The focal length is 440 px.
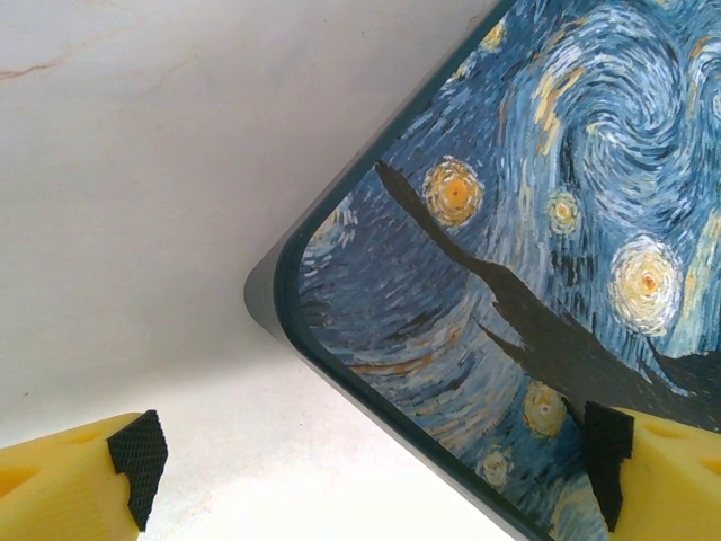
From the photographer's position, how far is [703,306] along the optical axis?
0.10 metres

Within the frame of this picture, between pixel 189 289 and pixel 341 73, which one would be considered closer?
pixel 189 289

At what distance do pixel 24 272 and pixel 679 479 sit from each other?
0.500ft

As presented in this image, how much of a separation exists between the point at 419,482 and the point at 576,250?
0.10 m

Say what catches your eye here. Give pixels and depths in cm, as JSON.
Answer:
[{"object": "Starry Night tin", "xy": [541, 227], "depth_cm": 9.5}]

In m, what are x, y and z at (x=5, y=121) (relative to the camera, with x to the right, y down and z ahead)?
(-0.098, -0.041, 0.120)

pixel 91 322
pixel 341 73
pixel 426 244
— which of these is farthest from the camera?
pixel 341 73

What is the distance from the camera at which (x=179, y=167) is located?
0.14m

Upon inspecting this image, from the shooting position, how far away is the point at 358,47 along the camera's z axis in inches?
6.26

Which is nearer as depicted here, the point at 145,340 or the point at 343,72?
the point at 145,340

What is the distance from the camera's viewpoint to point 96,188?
12.7 cm

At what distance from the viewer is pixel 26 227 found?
120 millimetres

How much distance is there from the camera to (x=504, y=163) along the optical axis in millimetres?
92

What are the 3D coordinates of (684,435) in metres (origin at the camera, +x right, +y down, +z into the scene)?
(0.056, 0.029, 0.076)

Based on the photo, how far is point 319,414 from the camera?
0.476ft

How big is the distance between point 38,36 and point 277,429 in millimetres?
134

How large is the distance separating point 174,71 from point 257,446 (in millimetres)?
119

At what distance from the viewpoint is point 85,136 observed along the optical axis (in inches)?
4.99
